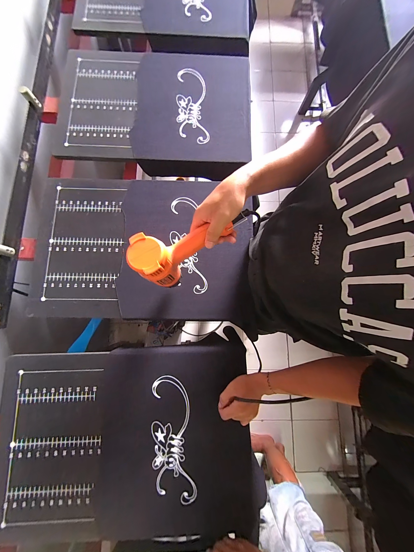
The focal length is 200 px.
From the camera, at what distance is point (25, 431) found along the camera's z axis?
1.552 ft

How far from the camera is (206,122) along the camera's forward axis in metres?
0.637

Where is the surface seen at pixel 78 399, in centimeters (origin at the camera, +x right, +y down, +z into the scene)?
(-31.3, 30.0, 48.6)

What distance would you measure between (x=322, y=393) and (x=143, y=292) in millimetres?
462

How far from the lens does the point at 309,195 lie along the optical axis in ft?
1.009

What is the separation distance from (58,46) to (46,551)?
148.1cm

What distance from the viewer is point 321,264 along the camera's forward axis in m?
0.281

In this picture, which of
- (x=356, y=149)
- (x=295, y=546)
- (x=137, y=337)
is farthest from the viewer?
(x=137, y=337)

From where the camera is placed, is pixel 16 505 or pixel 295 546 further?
pixel 295 546

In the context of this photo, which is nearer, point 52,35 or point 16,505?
point 16,505

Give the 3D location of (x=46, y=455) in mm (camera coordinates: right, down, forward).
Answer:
(-374, 418, 466)

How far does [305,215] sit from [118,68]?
839mm

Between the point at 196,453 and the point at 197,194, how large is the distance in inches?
26.57

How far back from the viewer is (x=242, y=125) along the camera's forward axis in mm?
644

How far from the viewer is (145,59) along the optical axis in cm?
68.1

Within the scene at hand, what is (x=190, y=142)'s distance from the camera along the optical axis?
0.626 m

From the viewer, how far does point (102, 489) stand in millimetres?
460

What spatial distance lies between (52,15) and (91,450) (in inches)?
54.29

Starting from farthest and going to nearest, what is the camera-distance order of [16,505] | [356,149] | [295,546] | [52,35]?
[52,35], [295,546], [16,505], [356,149]

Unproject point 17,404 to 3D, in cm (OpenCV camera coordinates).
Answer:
(-45.7, 31.0, 48.3)

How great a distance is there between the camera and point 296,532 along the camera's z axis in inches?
25.65

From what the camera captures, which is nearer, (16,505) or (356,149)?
(356,149)

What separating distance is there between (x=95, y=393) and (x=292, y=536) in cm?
78.5
